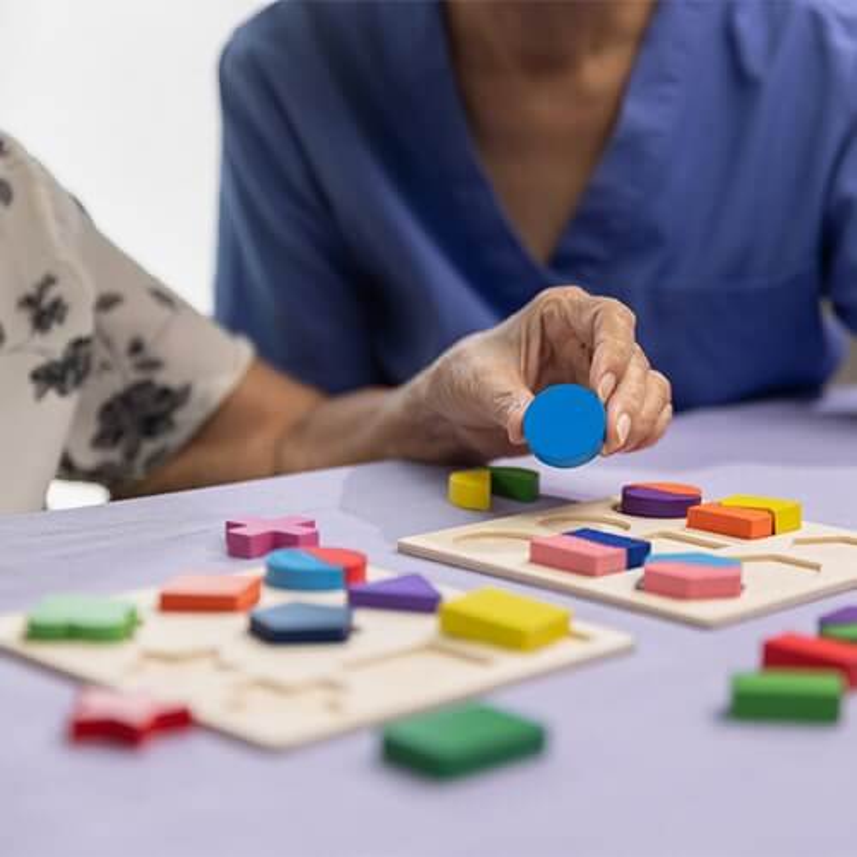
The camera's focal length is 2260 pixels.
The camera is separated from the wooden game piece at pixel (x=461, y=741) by 71.8cm.
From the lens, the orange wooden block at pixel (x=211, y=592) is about 84.7cm away.
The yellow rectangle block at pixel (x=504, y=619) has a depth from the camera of 81.4cm.
